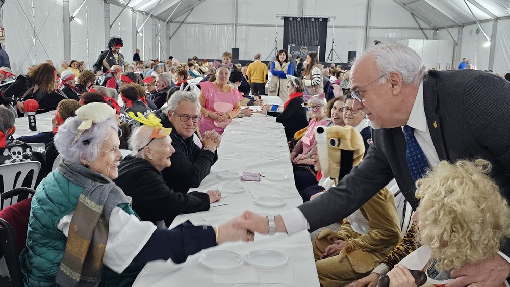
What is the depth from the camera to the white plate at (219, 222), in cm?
208.2
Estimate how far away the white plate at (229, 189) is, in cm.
263.7
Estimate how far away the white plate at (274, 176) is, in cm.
296.9
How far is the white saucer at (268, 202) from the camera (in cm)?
240.0
